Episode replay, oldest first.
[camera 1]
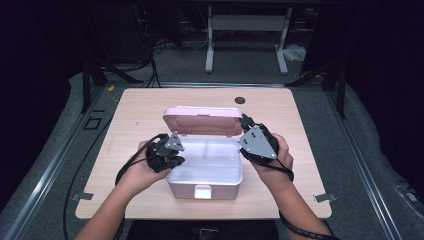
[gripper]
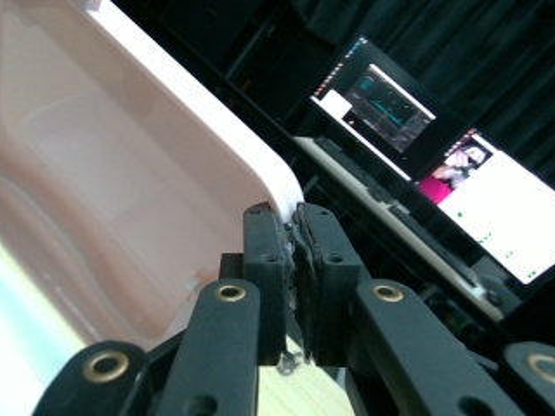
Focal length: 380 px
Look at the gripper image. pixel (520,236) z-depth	1.7 meters.
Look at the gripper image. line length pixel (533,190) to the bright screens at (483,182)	0.2 meters.
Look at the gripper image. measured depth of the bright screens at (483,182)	1.8 meters.
